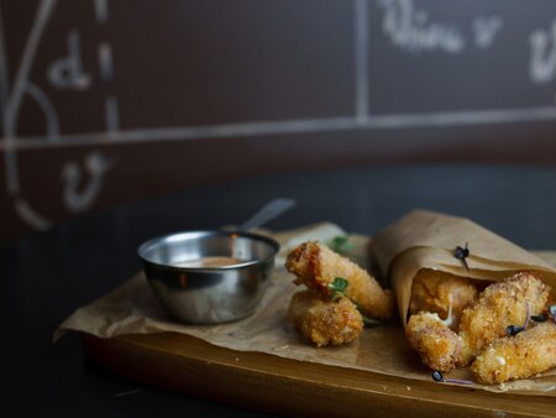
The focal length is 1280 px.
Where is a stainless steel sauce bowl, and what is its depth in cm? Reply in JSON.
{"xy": [205, 277], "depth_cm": 61.2}
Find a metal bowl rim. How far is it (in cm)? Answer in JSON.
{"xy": [204, 234], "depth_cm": 67.4}
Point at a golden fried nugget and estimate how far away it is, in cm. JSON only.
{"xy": [536, 348], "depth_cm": 56.7}
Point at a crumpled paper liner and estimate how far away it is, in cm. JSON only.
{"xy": [395, 356], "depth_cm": 59.4}
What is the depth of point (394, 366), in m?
0.583
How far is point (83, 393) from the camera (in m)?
0.585
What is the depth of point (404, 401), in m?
0.553
